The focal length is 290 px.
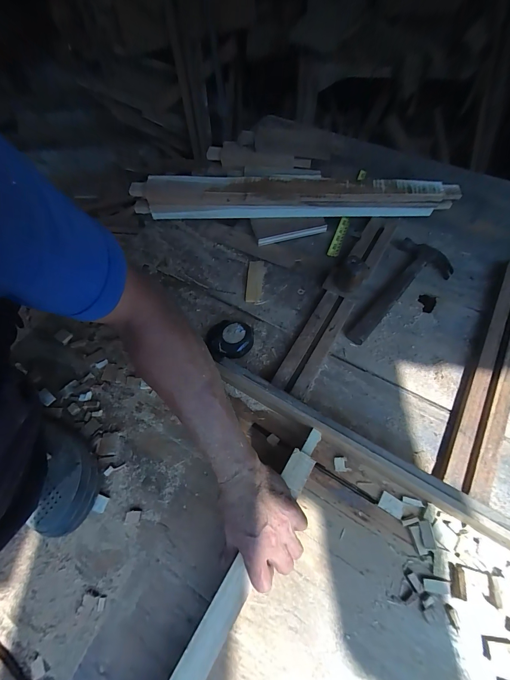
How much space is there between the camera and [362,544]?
1.275ft

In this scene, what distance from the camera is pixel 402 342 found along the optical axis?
1.714 ft

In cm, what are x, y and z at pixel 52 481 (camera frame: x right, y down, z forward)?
(-27.3, 19.0, 39.3)

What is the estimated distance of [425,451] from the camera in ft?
1.43

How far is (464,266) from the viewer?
0.59 meters

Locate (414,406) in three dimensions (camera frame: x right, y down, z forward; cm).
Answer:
(25.6, 10.7, 47.1)

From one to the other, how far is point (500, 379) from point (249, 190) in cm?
57.3

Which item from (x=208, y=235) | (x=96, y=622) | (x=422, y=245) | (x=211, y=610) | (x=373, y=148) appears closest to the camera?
(x=211, y=610)

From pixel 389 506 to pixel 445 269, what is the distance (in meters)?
0.45

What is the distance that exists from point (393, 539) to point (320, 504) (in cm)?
10.2

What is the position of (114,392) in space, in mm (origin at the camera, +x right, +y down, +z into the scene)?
(-241, 90, 501)

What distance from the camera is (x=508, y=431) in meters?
0.45

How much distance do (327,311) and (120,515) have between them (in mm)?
460

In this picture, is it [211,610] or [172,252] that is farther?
[172,252]

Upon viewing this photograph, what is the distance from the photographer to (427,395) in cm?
47.8

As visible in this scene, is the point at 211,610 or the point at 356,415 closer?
the point at 211,610

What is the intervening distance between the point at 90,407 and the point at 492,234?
0.86 m

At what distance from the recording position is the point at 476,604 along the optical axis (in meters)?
0.35

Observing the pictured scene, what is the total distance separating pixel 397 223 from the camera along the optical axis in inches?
25.29

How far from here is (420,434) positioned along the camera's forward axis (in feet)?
1.47

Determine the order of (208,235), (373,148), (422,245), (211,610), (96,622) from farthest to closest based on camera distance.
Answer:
(373,148) → (208,235) → (422,245) → (96,622) → (211,610)

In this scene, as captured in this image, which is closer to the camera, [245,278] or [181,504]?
[181,504]

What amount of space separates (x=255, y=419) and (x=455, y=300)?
0.44 metres
